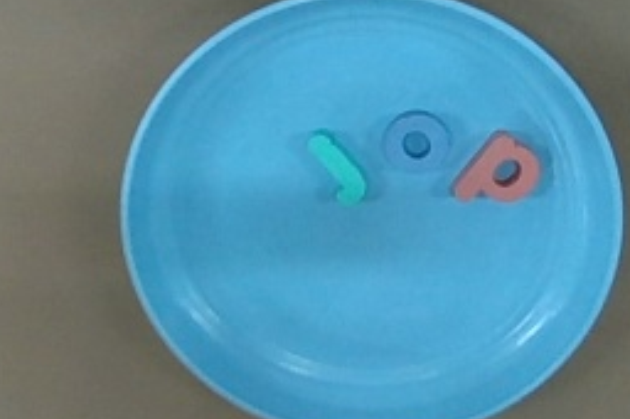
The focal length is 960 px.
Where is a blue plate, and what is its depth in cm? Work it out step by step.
Pixel: (375, 205)
Edge pixels: (121, 214), (621, 214)
Apparent size = 621 - 121 = 500 px
True size ≈ 19.4 cm
Distance from the camera = focal length × true size / apparent size = 960 × 19.4 / 500 = 37.2 cm
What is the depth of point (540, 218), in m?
0.38
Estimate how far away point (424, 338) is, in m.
0.41
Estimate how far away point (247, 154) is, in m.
0.39
